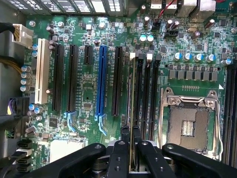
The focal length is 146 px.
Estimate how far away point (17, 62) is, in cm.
19.7
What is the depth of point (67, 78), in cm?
20.0
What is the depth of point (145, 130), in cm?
19.0
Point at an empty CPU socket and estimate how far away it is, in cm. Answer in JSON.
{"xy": [189, 123], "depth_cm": 18.7}
